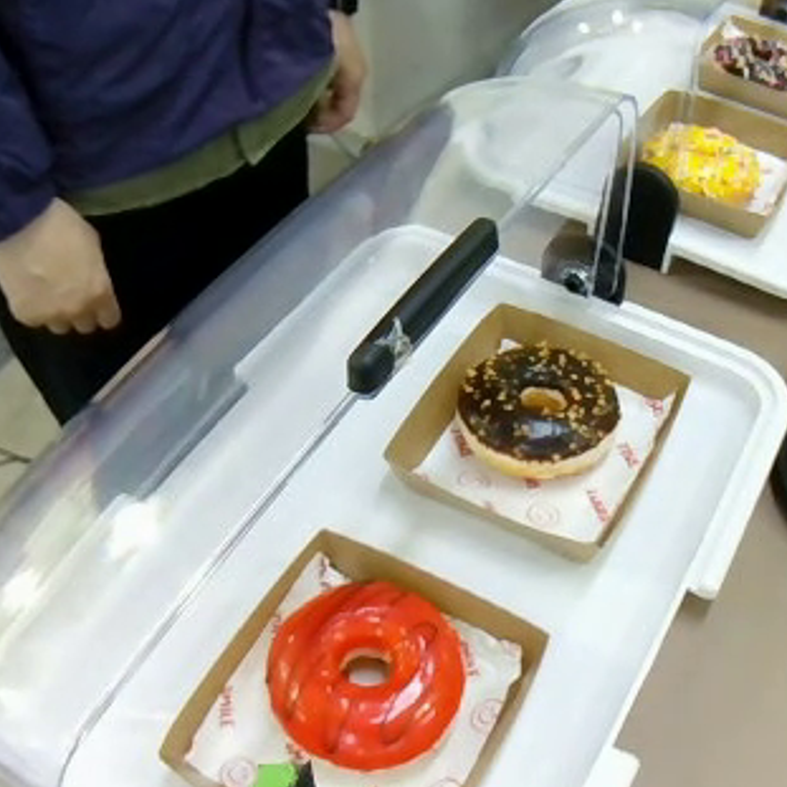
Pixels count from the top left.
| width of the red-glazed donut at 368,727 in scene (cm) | 9.1 |
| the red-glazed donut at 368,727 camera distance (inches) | 15.6 |
